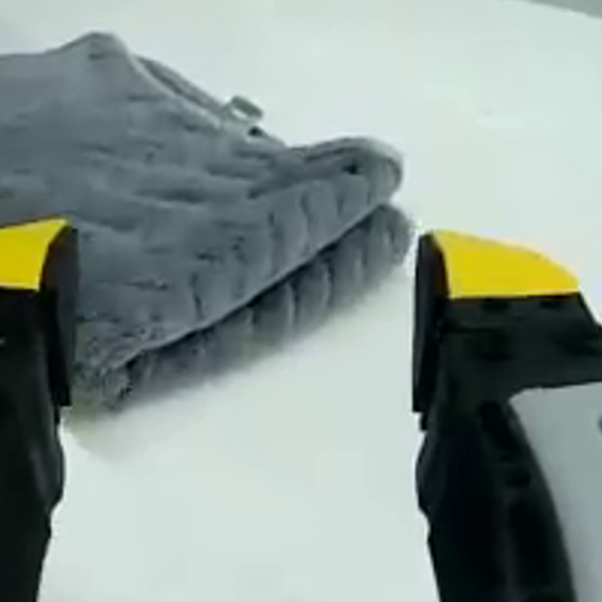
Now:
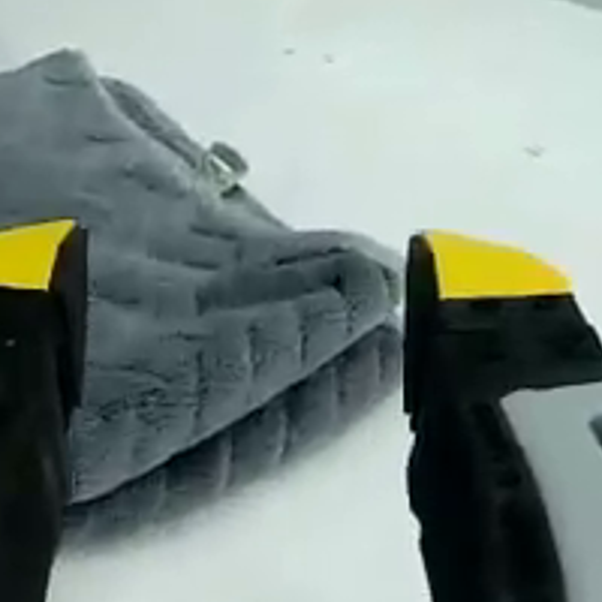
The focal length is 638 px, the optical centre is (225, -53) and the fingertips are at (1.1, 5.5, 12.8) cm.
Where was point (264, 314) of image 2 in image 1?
[308, 188]
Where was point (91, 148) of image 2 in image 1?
[132, 105]
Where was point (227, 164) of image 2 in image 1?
[244, 112]
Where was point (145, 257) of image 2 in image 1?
[200, 172]
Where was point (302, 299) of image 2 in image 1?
[332, 179]
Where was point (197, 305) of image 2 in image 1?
[249, 194]
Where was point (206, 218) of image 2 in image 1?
[241, 146]
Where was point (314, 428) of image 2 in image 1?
[346, 284]
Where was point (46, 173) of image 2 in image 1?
[101, 122]
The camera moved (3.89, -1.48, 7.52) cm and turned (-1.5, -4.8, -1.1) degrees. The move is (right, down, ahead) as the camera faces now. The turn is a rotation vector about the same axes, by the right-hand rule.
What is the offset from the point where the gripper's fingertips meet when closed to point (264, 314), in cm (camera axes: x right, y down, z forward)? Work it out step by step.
In image 1: (308, 188)
Lens distortion: too large to triangulate
Estimated depth ≈ 15.9 cm
Right of the camera ≈ 1.1 cm
Down from the camera ≈ 10.4 cm
From the fingertips = (right, down, depth) − fingertips = (1.1, 10.4, 15.9) − (1.1, 5.5, 12.8) = (0.0, 4.9, 3.1) cm
Would the fingertips close on that exact spot? no
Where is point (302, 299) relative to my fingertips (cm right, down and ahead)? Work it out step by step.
In image 1: (332, 179)
Lens distortion: too large to triangulate
Estimated depth ≈ 16.6 cm
Right of the camera ≈ 2.2 cm
Down from the camera ≈ 10.3 cm
From the fingertips = (right, down, depth) − fingertips = (2.2, 10.3, 16.6) − (1.1, 5.5, 12.8) = (1.1, 4.8, 3.8) cm
Would the fingertips close on that exact spot? no
